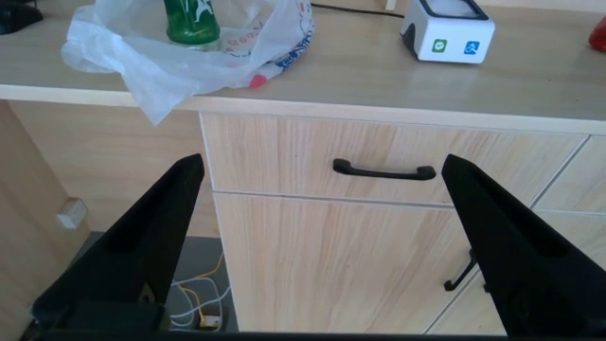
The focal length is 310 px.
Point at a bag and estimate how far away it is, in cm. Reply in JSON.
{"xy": [118, 43], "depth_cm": 26.3}
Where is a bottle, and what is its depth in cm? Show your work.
Position in the image: (192, 29)
Edge pixels: (168, 22), (217, 22)
Apparent size = 217 - 168 = 49 px
Actual size ≈ 5.9 cm
Distance from the camera = focal length · actual size / apparent size = 310 · 5.9 / 49 = 37.3 cm
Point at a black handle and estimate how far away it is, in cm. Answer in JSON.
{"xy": [342, 165], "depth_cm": 37.9}
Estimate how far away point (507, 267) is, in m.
0.087
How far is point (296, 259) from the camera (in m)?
0.535
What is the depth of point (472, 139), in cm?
36.2
